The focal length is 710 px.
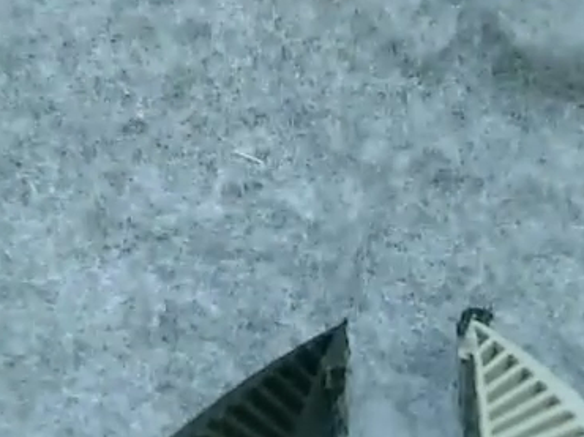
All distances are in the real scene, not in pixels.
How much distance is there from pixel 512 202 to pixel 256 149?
0.050 m

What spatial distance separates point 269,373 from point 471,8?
74 millimetres

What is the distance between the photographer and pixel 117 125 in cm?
15.3

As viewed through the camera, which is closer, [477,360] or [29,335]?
[477,360]

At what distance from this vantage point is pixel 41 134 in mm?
159

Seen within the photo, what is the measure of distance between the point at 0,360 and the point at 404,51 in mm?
107

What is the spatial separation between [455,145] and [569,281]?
0.032m

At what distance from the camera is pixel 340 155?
0.136m

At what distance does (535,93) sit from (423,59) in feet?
0.071

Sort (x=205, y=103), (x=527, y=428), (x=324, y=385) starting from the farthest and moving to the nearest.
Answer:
(x=205, y=103), (x=324, y=385), (x=527, y=428)

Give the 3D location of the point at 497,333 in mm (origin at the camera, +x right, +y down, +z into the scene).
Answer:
(37, 21, 124)

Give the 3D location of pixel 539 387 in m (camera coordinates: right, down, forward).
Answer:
(0.037, 0.025, 0.104)

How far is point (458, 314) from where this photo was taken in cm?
12.7

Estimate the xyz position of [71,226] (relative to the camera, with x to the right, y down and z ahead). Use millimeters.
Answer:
(-46, 2, 155)

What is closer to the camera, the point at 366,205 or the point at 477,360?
the point at 477,360

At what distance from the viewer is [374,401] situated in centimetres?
13.1

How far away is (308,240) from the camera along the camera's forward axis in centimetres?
13.7

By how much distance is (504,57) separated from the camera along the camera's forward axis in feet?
0.414

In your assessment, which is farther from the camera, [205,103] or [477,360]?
[205,103]

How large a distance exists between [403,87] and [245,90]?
0.032 metres

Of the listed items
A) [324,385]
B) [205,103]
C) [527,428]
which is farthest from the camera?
[205,103]

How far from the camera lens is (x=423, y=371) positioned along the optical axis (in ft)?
0.422

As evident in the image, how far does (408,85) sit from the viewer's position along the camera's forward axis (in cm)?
13.2
